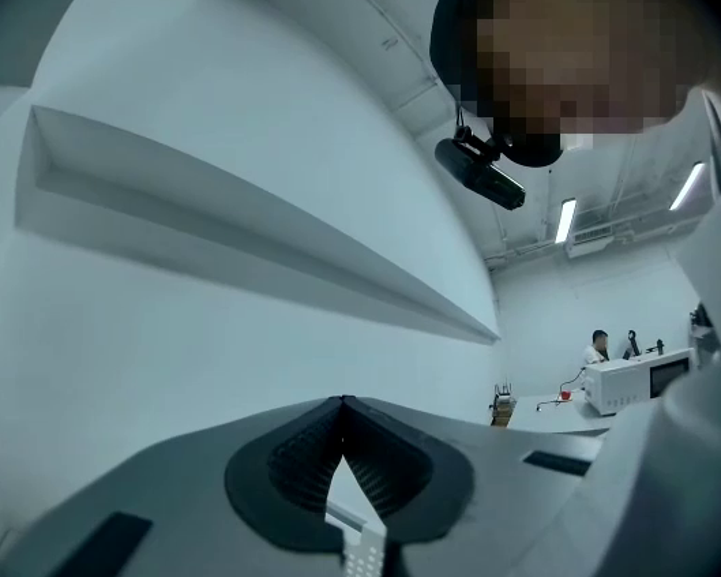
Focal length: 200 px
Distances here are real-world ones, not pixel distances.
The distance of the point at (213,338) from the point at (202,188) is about 29.6 centimetres.
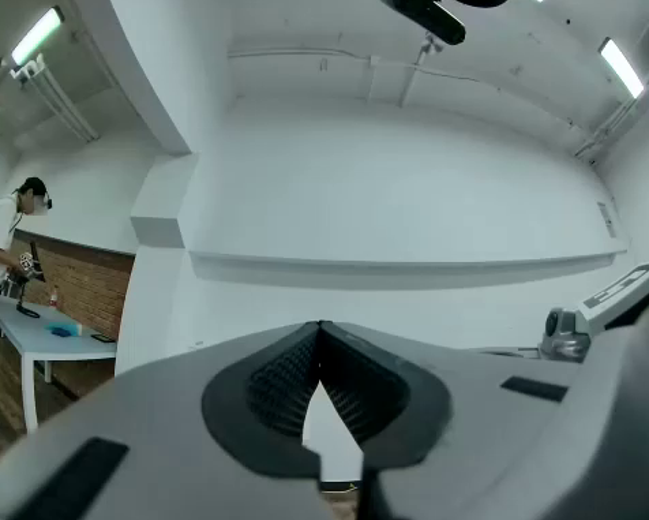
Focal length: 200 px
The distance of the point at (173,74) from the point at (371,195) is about 141.6 centimetres.
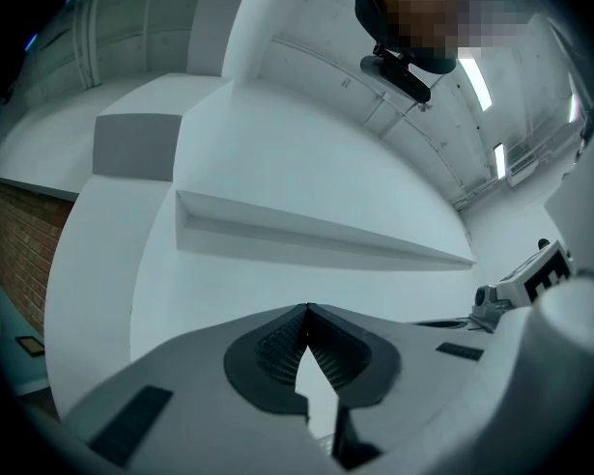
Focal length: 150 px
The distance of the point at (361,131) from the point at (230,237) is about 171.7 centimetres.
